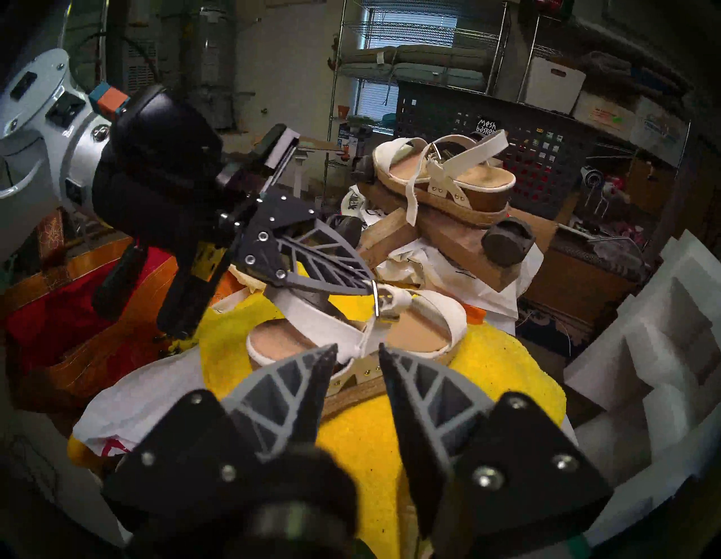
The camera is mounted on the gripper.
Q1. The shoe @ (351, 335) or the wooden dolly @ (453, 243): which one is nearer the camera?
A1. the shoe

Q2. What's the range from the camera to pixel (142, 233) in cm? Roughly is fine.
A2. 14 centimetres

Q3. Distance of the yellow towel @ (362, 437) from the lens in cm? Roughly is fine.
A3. 20 centimetres

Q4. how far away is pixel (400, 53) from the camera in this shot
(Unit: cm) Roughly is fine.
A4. 179 centimetres

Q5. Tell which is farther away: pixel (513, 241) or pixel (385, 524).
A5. pixel (513, 241)

